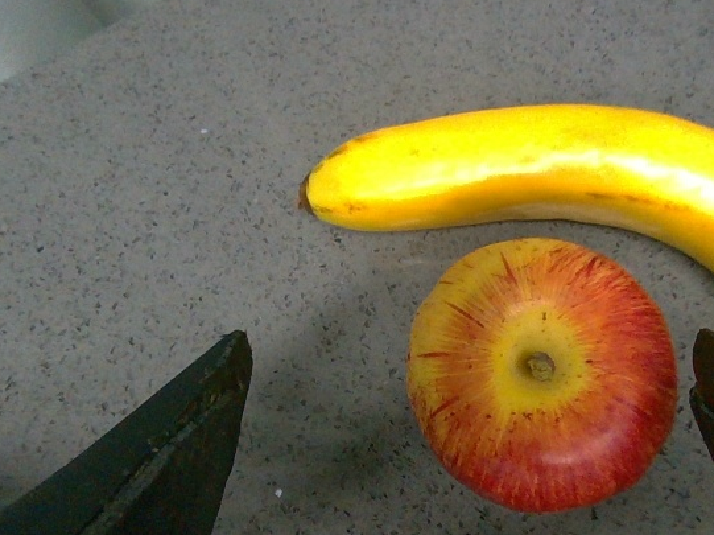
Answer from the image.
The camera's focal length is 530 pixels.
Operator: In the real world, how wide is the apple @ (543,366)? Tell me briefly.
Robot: Approximately 2.4 in.
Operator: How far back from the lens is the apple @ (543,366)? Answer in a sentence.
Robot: It's 4.7 in away.
